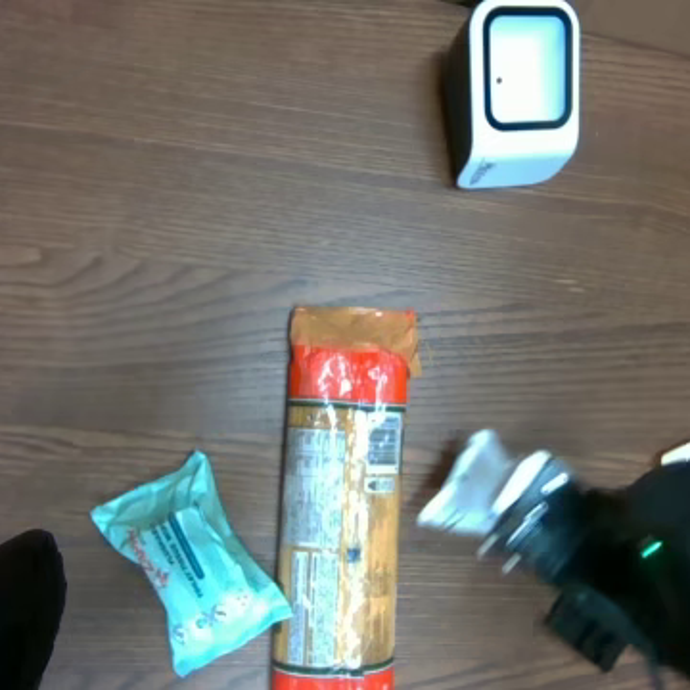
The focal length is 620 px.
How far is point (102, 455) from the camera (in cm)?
43.3
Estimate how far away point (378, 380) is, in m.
0.457
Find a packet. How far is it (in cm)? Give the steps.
Location: (163, 526)
Opposite edges: (146, 484), (237, 648)
Span in the image = sqrt((237 - 146)**2 + (648 - 484)**2) = 188 px
True span ~ 12.7 cm
Distance from the camera = focal length * true span / span in the image = 620 * 12.7 / 188 = 41.9 cm
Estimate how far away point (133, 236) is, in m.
0.455
